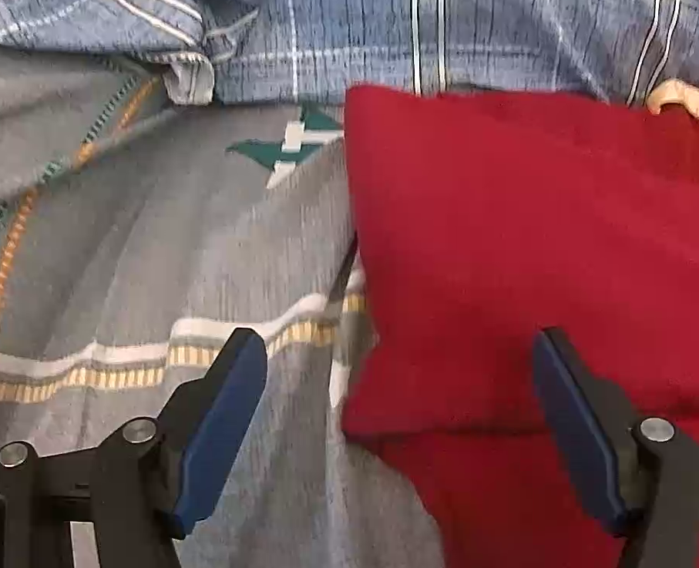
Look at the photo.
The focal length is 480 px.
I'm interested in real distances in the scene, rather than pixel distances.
dist the spot at (572, 519) to the spot at (517, 95): 21 cm
est. distance the grey striped bedsheet at (37, 247) to the spot at (287, 72): 17 cm
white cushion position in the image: white cushion not found
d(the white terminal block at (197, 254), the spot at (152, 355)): white terminal block not found
